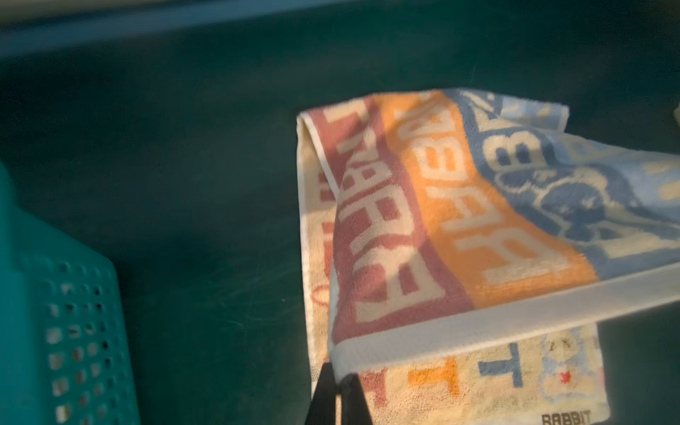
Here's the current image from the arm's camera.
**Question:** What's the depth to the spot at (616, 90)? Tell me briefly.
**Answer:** Depth: 25.4 cm.

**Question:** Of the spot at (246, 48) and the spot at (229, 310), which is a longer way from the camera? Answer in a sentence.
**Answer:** My answer is the spot at (246, 48).

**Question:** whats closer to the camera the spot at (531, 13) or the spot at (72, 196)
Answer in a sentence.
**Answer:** The spot at (72, 196) is nearer.

